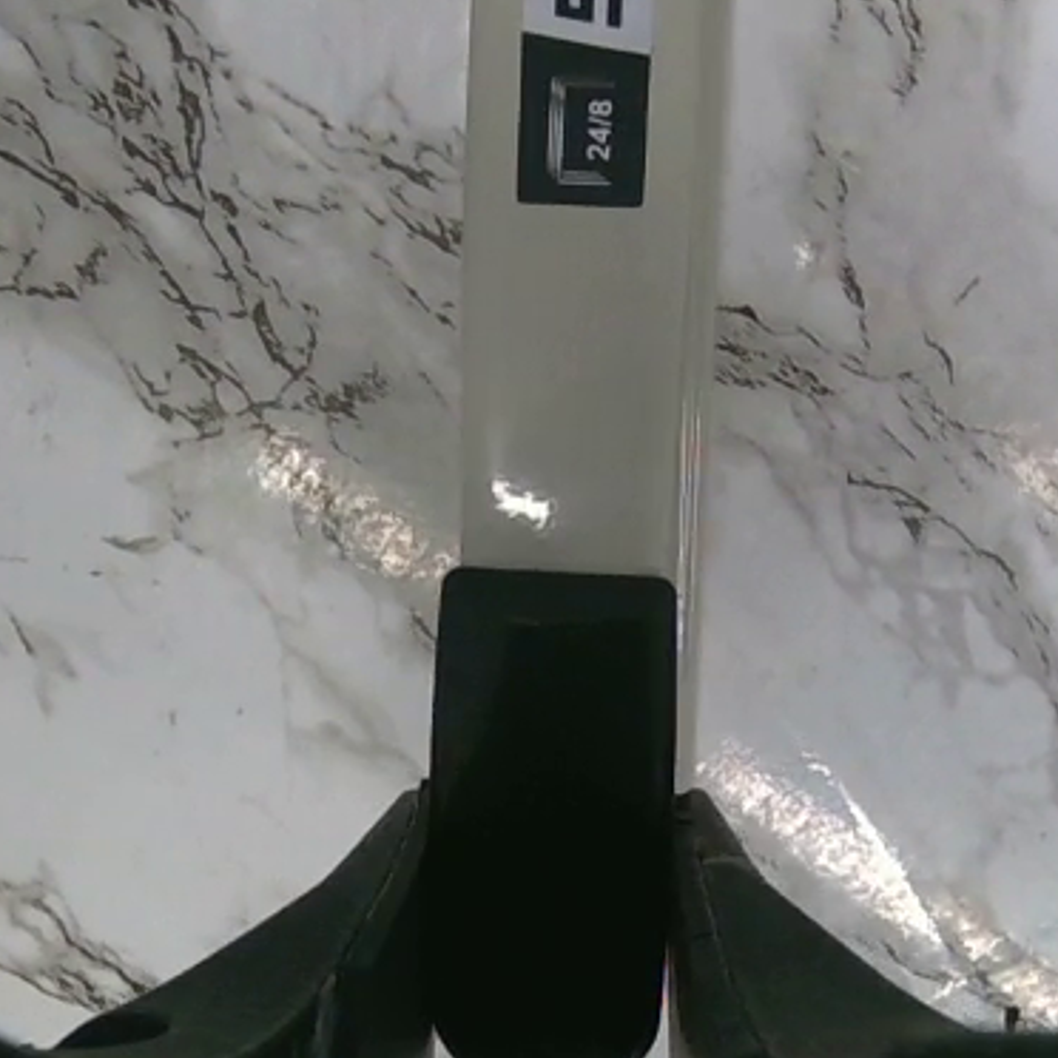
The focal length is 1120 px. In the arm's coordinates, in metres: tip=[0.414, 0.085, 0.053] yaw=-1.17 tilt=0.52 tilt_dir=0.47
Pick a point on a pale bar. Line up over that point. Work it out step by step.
Pale bar: at (578, 345)
Where the gripper would land: (560, 810)
Gap right in the image ≈ 0.004 m
Gap up in the image ≈ 0.061 m
Image right, in the arm's axes = (cos(yaw), sin(yaw)) = (cos(-1.17), sin(-1.17)) = (0.390, -0.921)
Image up, in the arm's axes = (-sin(yaw), cos(yaw)) = (0.921, 0.390)
Move = gap right × image right + gap up × image up = 0.004 × (0.390, -0.921) + 0.061 × (0.921, 0.390) = (0.058, 0.020) m
New position = tip + move = (0.414, 0.085) + (0.058, 0.020) = (0.472, 0.105) m
Length of the move = √(0.058² + 0.020²) = 0.061 m
Already lined up (within 0.02 m)? 0.061 ≥ 0.02, so no
